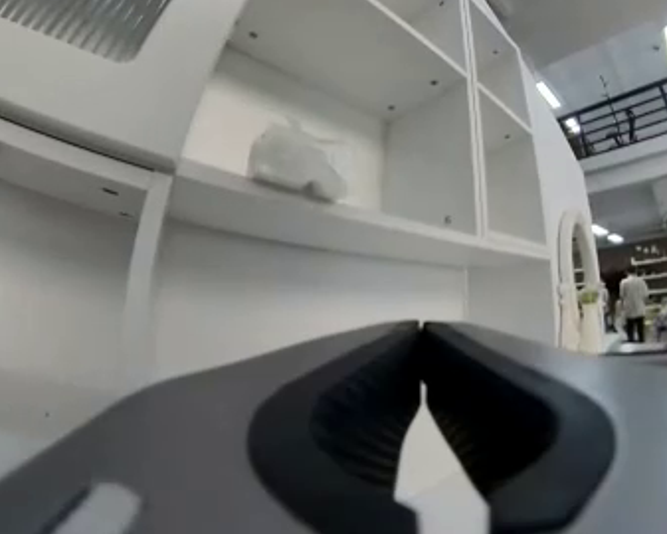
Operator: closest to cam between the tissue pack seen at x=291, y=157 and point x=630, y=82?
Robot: tissue pack seen at x=291, y=157
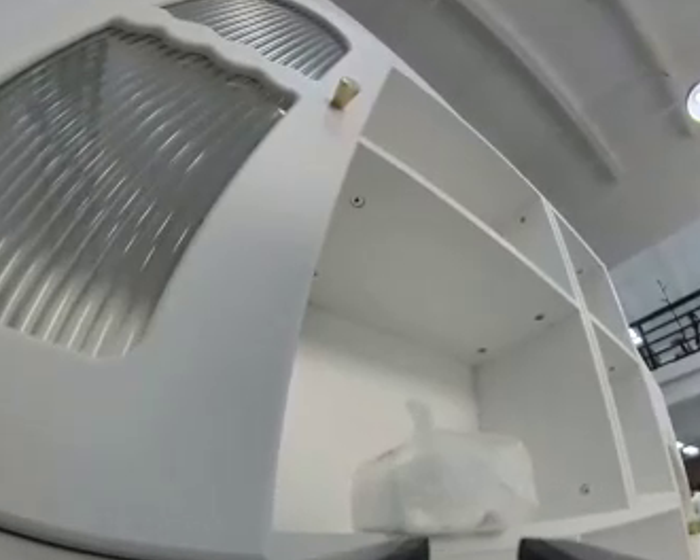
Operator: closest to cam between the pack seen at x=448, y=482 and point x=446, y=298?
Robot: pack seen at x=448, y=482
